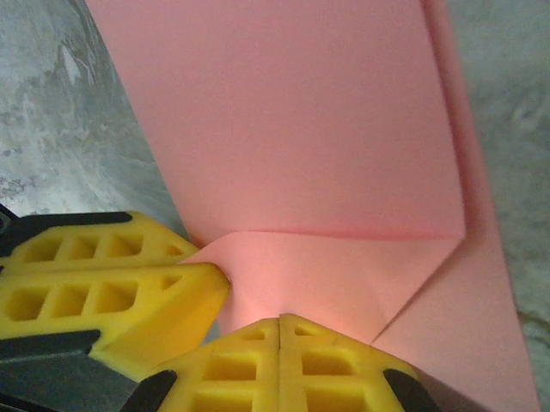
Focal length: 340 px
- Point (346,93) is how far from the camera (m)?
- 0.054 m
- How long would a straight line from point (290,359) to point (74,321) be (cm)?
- 5.8 cm
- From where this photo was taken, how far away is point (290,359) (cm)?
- 6.8 cm
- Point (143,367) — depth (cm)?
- 9.0 cm
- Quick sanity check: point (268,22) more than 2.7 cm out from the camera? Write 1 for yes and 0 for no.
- 1
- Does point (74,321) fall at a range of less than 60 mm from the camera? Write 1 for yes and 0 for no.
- 0
